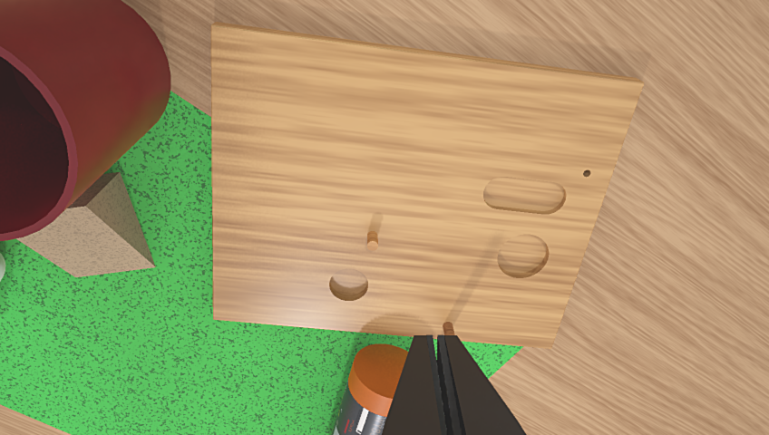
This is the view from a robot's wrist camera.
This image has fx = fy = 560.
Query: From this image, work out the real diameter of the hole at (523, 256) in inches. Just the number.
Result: 1.2
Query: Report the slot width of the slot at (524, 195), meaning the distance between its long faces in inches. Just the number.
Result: 0.8
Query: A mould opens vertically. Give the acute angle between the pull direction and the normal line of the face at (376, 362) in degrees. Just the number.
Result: 90
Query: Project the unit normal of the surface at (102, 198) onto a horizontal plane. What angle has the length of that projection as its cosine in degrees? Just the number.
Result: 0
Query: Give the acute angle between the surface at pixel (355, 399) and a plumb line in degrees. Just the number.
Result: 36
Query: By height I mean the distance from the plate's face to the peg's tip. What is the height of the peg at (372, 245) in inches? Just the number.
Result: 0.5
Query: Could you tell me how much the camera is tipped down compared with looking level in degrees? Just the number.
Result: 62
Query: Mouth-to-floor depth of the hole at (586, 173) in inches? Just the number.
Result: 0.2
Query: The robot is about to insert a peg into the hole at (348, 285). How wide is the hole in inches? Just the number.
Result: 0.9
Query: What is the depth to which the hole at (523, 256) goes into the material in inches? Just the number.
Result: 0.2
